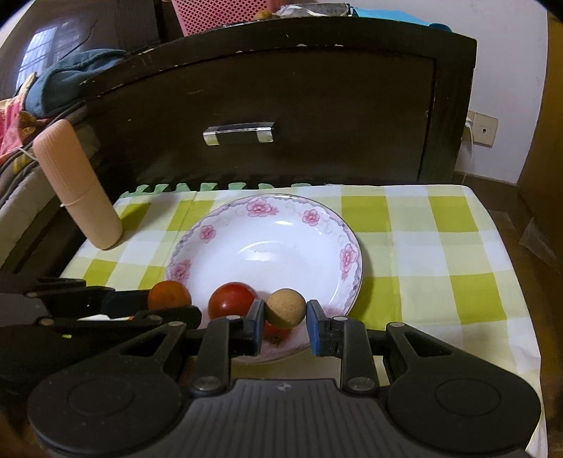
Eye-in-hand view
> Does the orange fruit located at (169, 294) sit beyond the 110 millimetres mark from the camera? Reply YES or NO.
YES.
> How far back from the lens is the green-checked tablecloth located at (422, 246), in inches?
The camera sees the green-checked tablecloth located at (422, 246) at a depth of 9.8 inches.
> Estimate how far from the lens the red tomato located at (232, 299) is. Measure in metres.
The camera is separated from the red tomato located at (232, 299) by 0.193 metres.
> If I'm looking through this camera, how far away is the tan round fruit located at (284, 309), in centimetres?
The camera sees the tan round fruit located at (284, 309) at a depth of 13.4 centimetres.
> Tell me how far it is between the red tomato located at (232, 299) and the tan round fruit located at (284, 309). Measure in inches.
The red tomato located at (232, 299) and the tan round fruit located at (284, 309) are 2.8 inches apart.
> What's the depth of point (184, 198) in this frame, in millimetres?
The camera is separated from point (184, 198) by 355 millimetres.
